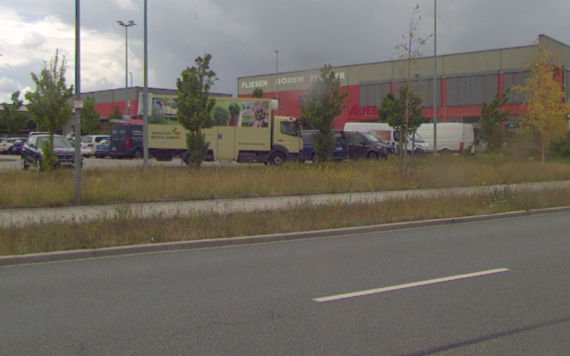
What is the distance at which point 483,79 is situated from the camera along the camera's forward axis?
67605 mm

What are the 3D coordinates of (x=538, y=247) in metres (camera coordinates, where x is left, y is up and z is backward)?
(-3.75, -0.97, -9.05)

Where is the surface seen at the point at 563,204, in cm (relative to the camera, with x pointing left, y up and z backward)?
(-733, -64, -1609)

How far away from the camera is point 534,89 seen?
3207 cm

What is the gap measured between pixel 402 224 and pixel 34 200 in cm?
827

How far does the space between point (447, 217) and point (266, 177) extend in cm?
835

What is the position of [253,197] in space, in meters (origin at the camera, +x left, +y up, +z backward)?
(0.85, -0.50, -15.45)

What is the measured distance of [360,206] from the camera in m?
14.0

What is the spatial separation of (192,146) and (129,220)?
545 inches

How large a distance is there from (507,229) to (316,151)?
1919cm

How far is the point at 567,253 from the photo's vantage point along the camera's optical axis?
840 cm

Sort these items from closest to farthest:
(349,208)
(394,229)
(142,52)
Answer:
(394,229) → (349,208) → (142,52)

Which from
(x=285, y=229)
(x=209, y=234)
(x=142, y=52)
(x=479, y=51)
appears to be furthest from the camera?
(x=479, y=51)

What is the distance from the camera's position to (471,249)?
8.68 meters

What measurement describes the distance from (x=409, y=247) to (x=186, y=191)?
320 inches

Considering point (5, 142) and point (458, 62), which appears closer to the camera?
point (5, 142)

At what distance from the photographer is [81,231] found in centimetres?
866

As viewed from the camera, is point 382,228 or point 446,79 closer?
point 382,228

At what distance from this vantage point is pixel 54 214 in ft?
35.0

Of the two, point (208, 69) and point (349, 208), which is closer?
point (349, 208)

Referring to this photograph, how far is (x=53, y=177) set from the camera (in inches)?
665

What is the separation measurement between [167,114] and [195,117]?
475 cm

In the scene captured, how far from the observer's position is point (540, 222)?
11887 millimetres
